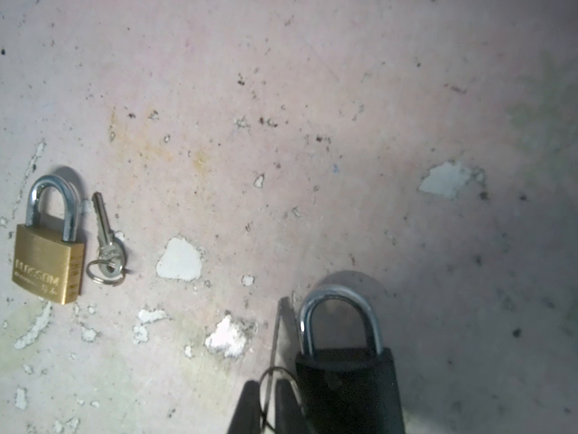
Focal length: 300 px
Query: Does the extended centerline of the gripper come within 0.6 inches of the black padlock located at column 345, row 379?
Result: no
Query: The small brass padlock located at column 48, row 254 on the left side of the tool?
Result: yes
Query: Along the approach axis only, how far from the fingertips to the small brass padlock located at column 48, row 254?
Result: 2.1 inches
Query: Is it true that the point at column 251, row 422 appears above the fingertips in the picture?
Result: no
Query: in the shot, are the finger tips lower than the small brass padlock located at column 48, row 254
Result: yes
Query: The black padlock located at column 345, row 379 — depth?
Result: 3.7 inches
